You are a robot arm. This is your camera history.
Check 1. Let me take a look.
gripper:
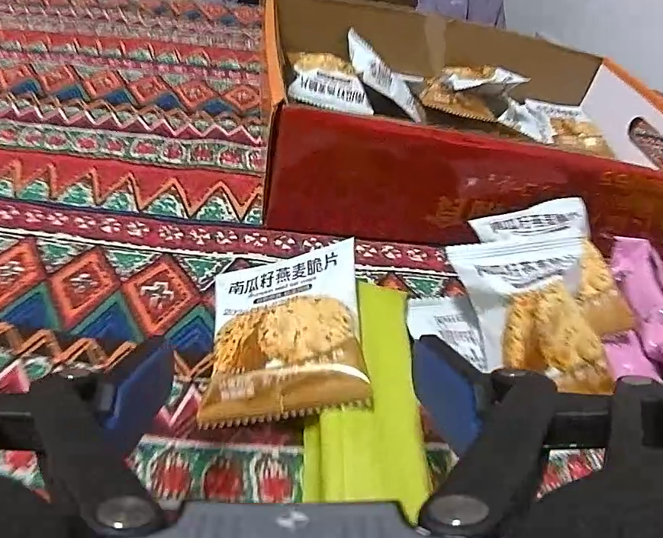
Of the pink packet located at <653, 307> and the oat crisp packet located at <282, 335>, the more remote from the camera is the pink packet.
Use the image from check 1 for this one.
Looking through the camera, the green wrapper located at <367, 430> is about 7 in away.
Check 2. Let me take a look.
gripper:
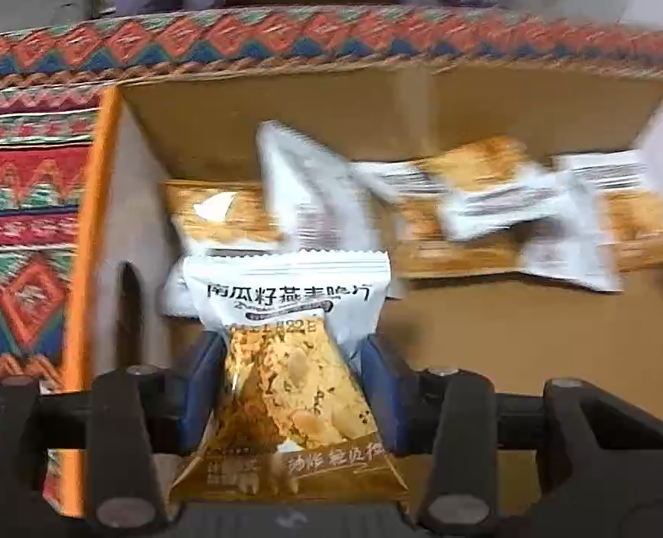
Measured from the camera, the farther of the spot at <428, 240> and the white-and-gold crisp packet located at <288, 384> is the spot at <428, 240>.
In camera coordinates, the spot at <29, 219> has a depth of 10 in.
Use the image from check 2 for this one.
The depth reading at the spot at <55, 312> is 9 in.
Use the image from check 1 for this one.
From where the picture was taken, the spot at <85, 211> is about 11 in away.
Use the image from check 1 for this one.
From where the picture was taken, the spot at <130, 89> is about 15 in away.
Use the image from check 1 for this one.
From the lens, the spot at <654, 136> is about 16 in away.
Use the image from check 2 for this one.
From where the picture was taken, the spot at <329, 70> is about 10 in away.
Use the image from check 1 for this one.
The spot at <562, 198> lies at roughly 12 in from the camera.
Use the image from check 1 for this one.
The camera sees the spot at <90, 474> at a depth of 3 in.
